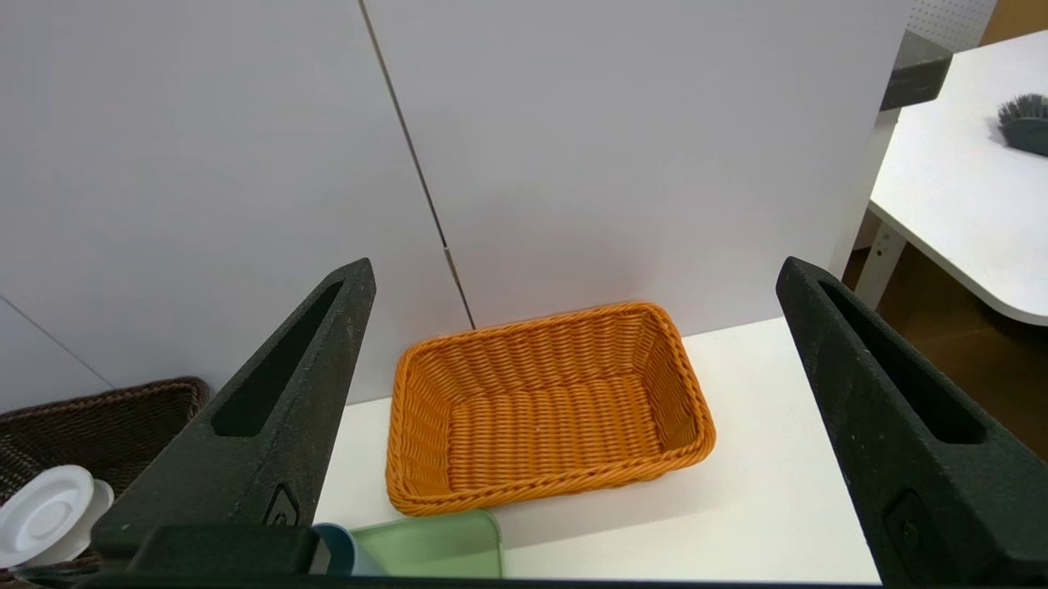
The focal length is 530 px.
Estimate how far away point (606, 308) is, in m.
0.588
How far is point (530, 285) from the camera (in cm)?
56.0
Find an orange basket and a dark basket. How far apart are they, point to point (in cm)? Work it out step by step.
Orange basket: at (551, 403), depth ~ 60.9 cm
Dark basket: at (103, 432), depth ~ 60.2 cm
Difference across the image ~ 51.4 cm
Depth difference = 60.9 - 60.2 = 0.7 cm
Straight-line distance = sqrt(difference across the image**2 + depth difference**2) = sqrt(51.4**2 + 0.7**2) = 51.4 cm
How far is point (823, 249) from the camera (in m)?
0.579
